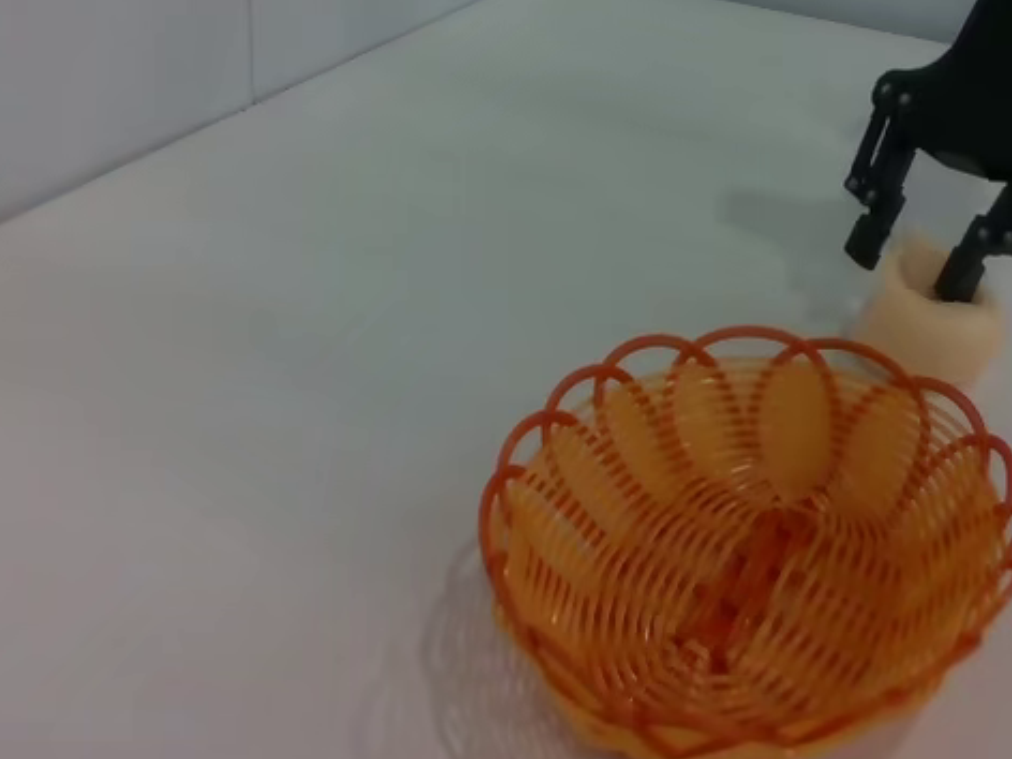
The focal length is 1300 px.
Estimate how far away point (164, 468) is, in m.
0.38
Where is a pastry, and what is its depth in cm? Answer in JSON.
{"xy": [935, 331], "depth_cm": 44.4}
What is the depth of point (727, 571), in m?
0.34
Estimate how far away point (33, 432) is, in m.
0.39
